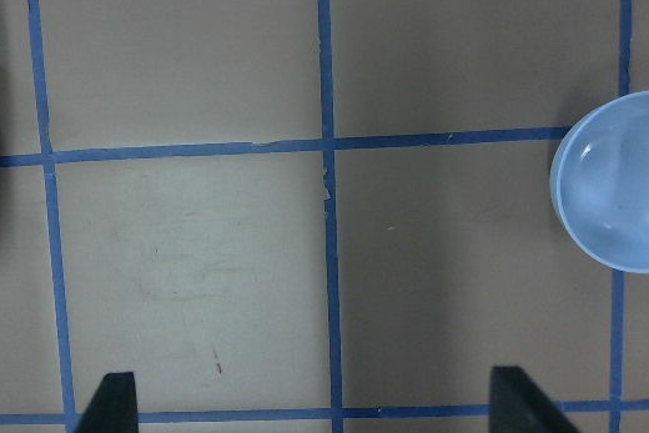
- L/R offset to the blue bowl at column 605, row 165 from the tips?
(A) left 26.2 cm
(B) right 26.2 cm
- B
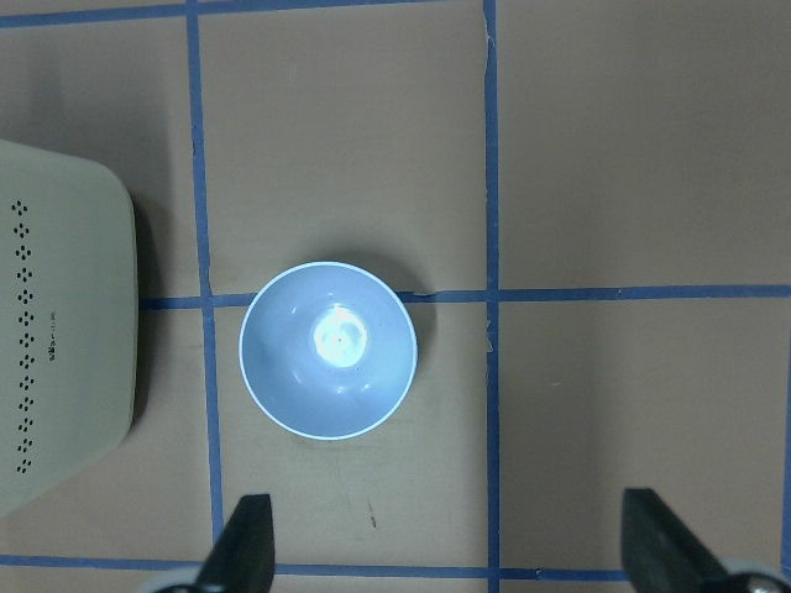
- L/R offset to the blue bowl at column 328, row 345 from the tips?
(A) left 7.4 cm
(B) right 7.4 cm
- A
